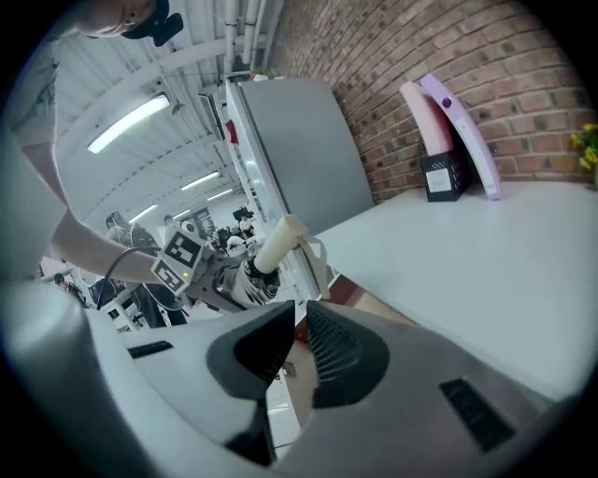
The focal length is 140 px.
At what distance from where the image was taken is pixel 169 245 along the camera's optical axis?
6.51 inches

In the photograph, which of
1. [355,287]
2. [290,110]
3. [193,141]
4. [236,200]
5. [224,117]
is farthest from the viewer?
[236,200]

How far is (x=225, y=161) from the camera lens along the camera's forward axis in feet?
12.738

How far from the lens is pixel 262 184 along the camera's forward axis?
2.000 ft

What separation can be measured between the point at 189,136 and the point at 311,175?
338.2cm

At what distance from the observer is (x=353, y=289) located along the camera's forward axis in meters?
0.457

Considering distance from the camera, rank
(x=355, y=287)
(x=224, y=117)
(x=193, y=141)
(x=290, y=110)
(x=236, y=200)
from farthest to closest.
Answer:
(x=236, y=200)
(x=193, y=141)
(x=224, y=117)
(x=290, y=110)
(x=355, y=287)

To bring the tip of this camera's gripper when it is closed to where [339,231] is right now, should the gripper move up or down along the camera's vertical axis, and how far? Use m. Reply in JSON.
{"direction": "up", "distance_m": 0.057}

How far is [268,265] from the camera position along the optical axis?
19.1cm

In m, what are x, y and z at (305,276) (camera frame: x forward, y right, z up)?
(0.681, 0.027, -0.215)

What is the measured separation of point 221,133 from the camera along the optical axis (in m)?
2.252

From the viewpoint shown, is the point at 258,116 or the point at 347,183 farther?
the point at 347,183

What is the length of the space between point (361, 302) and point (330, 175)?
0.553 metres

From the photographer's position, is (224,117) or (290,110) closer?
(290,110)

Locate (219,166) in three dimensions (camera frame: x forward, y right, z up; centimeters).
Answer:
(388.7, -255.3, 212.3)

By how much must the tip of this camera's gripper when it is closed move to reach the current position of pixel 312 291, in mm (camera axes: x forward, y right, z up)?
(593, 74, -251)

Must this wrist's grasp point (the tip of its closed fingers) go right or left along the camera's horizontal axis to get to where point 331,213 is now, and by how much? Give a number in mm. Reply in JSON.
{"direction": "right", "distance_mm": 159}

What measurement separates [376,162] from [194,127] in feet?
10.864

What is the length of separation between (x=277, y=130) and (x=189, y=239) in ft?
1.876

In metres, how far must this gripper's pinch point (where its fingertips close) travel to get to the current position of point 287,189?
0.531

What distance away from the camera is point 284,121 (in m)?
0.535

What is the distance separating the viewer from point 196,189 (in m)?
3.925

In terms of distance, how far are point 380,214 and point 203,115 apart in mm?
3256

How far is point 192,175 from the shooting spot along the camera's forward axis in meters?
3.654

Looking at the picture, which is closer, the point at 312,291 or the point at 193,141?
the point at 312,291

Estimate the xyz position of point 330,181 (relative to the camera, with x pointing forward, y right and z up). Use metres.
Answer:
(0.646, 0.147, 0.249)

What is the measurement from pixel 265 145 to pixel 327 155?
29.4 cm
